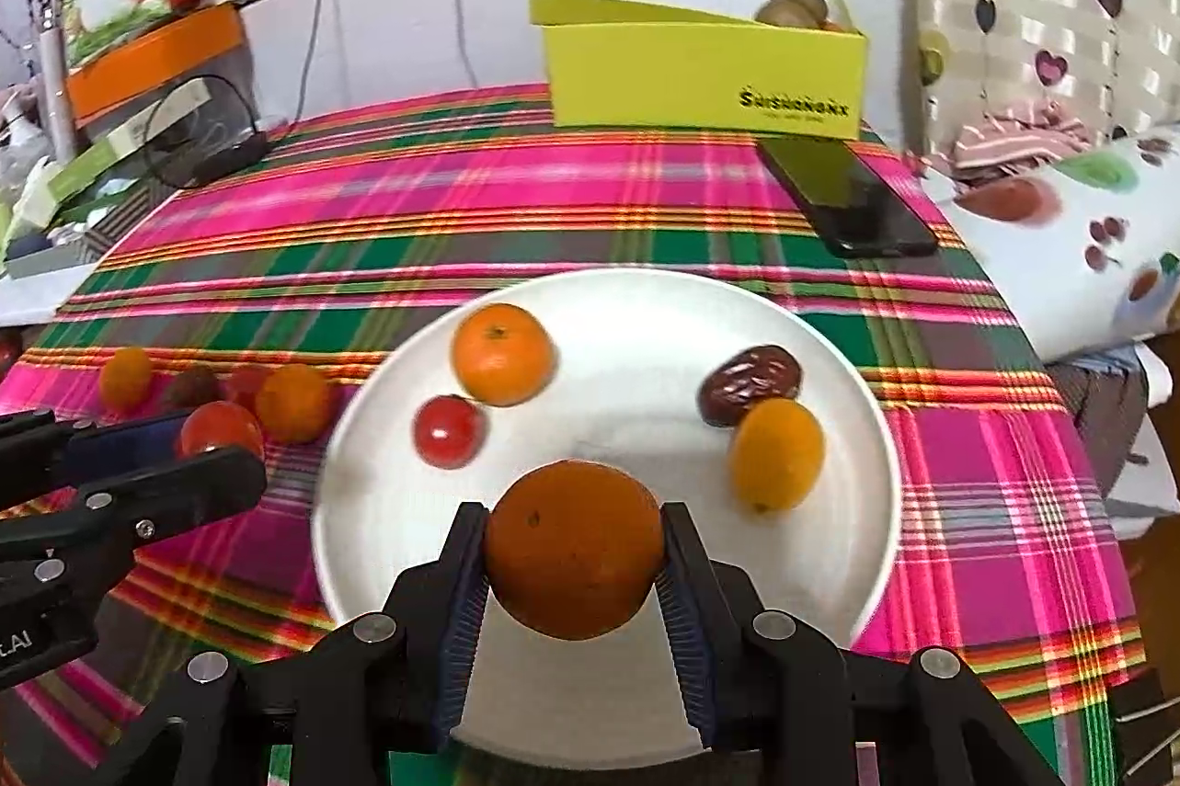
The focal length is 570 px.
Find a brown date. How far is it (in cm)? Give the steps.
Location: (761, 370)
Edges: (698, 407), (797, 361)
Span in pixels = √((797 − 698)² + (407 − 361)²) = 109 px
Actual span ≈ 4.0 cm
Depth = focal length × actual span ÷ span in pixels = 570 × 4.0 ÷ 109 = 20.9 cm
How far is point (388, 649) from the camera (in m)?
0.073
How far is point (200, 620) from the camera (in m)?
0.171
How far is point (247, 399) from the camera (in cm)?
23.1
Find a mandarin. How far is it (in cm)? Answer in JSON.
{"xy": [572, 541], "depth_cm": 9.8}
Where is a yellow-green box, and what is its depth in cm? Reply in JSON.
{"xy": [649, 35], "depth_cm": 38.8}
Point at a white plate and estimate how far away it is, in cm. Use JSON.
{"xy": [639, 337], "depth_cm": 23.7}
